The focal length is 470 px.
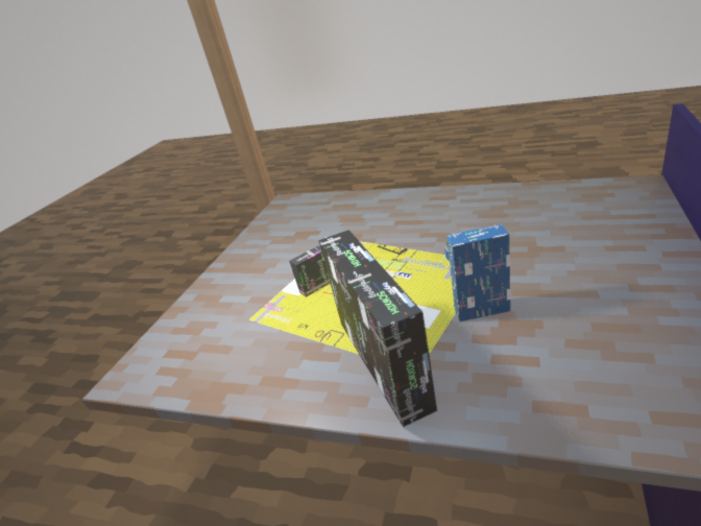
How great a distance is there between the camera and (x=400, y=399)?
670 mm

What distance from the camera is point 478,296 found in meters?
0.845

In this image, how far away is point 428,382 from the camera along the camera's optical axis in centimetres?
67.5

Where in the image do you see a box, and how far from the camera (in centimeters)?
[310, 271], 102.5 centimeters

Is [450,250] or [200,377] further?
[200,377]

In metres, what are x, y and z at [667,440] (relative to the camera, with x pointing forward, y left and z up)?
(0.598, -0.417, -0.234)

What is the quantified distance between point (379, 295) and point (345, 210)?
0.759 meters

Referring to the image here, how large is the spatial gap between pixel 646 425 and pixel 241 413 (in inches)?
24.11

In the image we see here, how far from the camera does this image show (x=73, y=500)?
1797mm

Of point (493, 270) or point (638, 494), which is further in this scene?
point (638, 494)

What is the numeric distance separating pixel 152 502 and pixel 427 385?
1497 millimetres

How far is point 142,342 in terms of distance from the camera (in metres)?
1.022

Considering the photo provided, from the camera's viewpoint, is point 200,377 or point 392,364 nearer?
point 392,364

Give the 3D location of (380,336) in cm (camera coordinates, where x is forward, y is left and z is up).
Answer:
(62.6, -4.0, -9.9)

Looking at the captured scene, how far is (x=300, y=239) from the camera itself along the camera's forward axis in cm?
128.5

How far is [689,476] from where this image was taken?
1.825 feet

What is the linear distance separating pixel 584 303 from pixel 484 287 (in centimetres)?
19.4

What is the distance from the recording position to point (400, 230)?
1.220m
